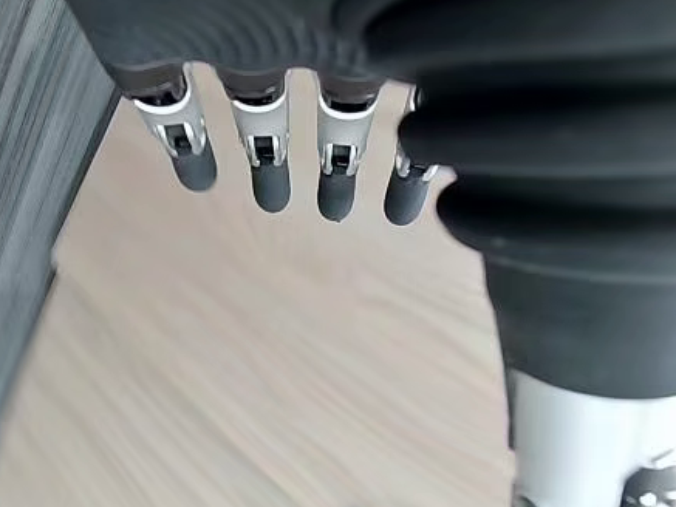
**Has the spot at pixel [412, 113] got more than 20 cm of space between it and the camera? Answer yes or no.**
no

**Depth-wise, which is further back, the spot at pixel [234, 291] or the spot at pixel [624, 280]? Reply in plain English.**
Of the spot at pixel [234, 291] and the spot at pixel [624, 280], the one farther from the camera is the spot at pixel [234, 291].

**Work out how far the spot at pixel [276, 427] is from the spot at pixel [412, 113]. I need it in cm. Reply in plain English.**
Measured in 3D, the distance from the spot at pixel [276, 427] to the spot at pixel [412, 113] is 43.0 cm.

**Is the separation between the spot at pixel [276, 427] and the camera under 100 cm? Answer yes or no.**
yes

**Please give distance of the spot at pixel [96, 71] from the spot at pixel [266, 237]. I need it in cm. Reply in plain English.**
Taking depth into account, the spot at pixel [96, 71] and the spot at pixel [266, 237] are 39.0 cm apart.

**Need depth of the spot at pixel [191, 500] from the camera. I need it in cm. Reply in plain English.**
The spot at pixel [191, 500] appears at a camera distance of 51.6 cm.

**I need to know: is the spot at pixel [266, 237] over 100 cm from the camera? Answer yes or no.**
no

